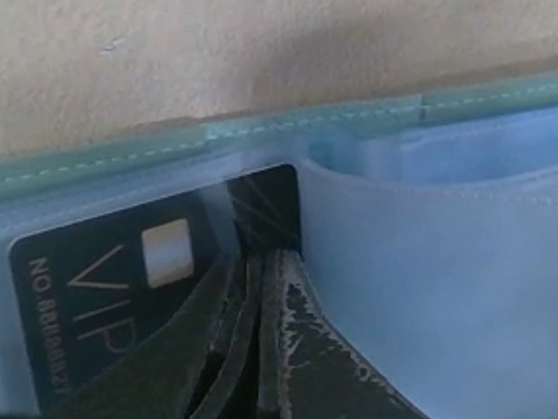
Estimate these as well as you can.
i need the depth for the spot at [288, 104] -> roughly 158 mm
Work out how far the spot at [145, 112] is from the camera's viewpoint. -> roughly 147 mm
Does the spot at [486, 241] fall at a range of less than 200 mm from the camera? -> yes
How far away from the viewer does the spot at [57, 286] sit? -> roughly 140 mm
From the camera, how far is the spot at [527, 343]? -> roughly 142 mm
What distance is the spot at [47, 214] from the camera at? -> roughly 138 mm
